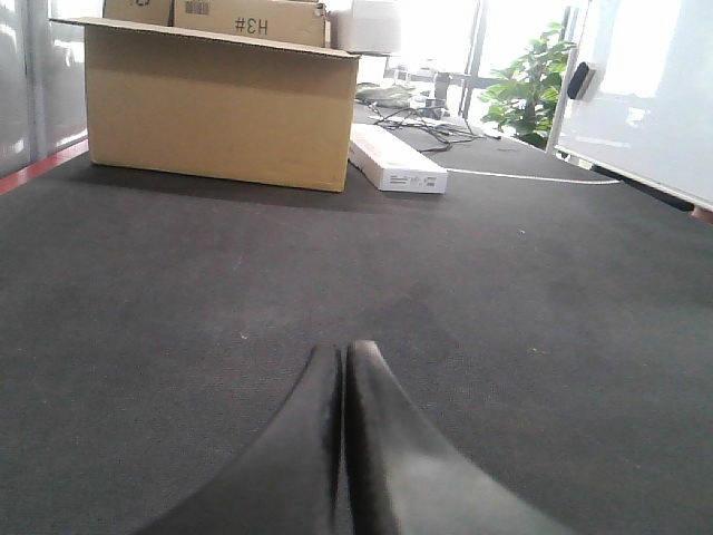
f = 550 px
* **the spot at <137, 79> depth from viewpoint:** 91.2 centimeters
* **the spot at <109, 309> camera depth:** 50.5 centimeters
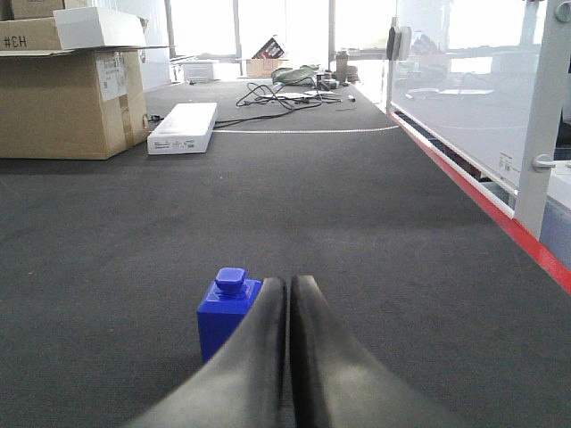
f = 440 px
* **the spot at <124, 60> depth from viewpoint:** 109.2 centimeters
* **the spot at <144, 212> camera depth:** 71.1 centimeters
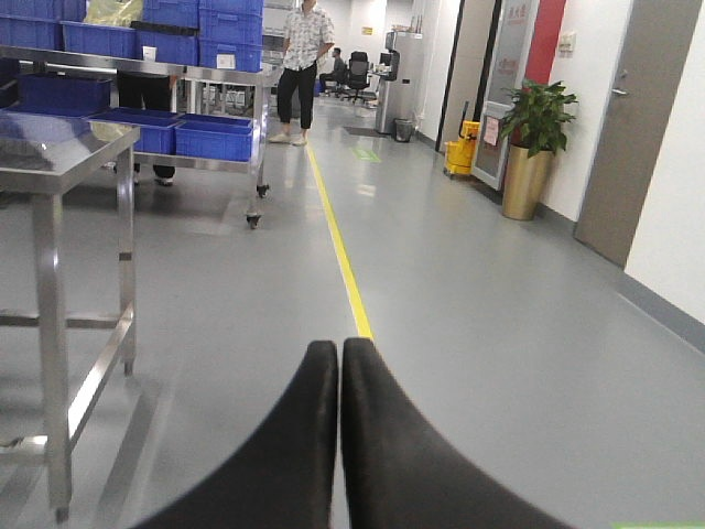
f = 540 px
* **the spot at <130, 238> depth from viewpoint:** 154.9 centimeters
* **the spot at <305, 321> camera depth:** 217.9 centimeters
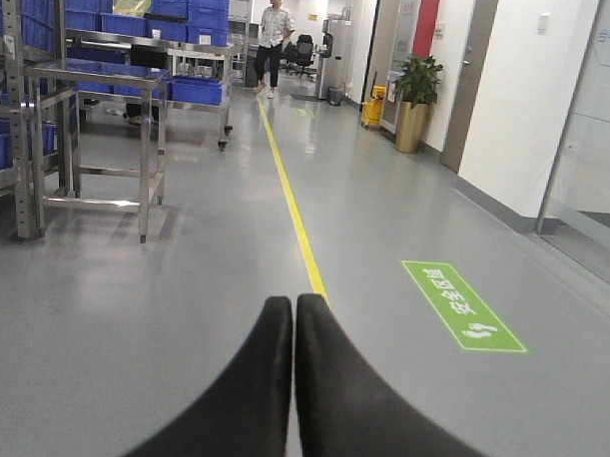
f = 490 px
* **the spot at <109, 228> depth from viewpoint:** 245.5 centimeters
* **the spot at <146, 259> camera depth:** 219.0 centimeters
